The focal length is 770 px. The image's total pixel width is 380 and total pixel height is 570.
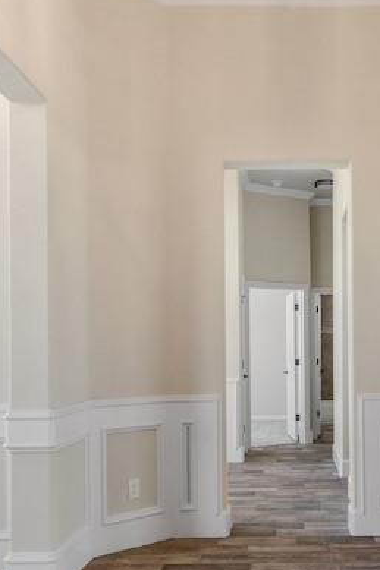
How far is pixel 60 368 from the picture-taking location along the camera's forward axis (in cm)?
414

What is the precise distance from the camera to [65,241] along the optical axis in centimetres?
429

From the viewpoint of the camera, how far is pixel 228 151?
506 cm

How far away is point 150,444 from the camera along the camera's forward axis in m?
4.87

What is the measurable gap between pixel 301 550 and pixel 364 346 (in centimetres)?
134

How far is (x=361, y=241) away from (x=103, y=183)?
163cm

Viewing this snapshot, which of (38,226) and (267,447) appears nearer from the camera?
(38,226)

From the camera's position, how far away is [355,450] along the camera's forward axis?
489cm

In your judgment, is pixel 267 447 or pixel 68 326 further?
pixel 267 447

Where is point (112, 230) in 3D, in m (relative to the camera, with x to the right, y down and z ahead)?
(-0.45, -0.31, 4.78)

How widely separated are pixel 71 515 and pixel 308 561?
1.36 meters

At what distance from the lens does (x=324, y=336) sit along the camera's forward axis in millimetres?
11363

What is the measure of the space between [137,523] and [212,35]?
3117 mm

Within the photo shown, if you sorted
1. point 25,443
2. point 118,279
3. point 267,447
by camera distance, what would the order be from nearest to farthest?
1. point 25,443
2. point 118,279
3. point 267,447

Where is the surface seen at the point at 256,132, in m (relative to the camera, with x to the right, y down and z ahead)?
(0.44, -0.97, 5.05)

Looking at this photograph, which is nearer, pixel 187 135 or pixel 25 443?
pixel 25 443

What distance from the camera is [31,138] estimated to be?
408 cm

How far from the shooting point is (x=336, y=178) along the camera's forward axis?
7.54m

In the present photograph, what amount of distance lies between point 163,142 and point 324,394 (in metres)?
7.37

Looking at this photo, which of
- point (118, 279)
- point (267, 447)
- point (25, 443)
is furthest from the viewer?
point (267, 447)

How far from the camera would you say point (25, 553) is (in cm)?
391

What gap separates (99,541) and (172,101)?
2773 mm

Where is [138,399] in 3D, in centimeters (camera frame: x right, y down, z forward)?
(-31, 72, 482)
